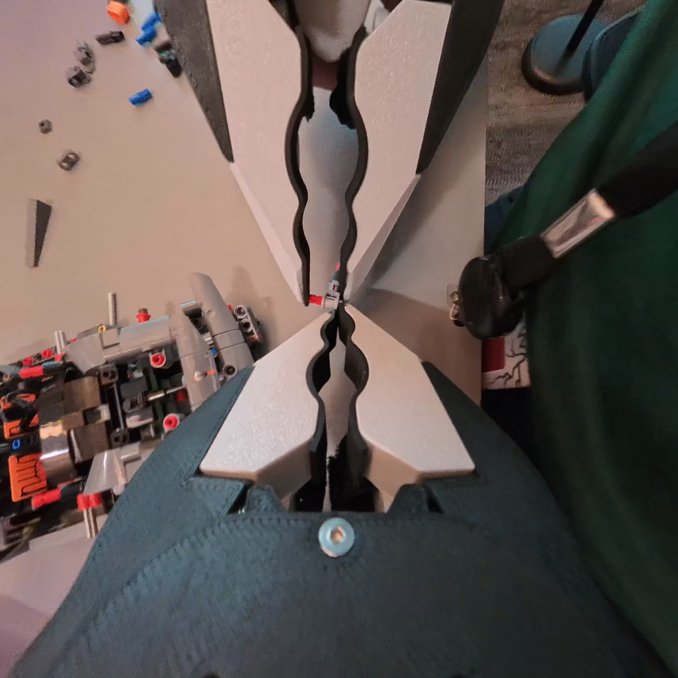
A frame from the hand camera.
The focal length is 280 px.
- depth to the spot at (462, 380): 151 mm
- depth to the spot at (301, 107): 89 mm
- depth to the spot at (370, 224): 111 mm
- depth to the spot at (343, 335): 125 mm
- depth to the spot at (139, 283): 194 mm
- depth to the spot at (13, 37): 243 mm
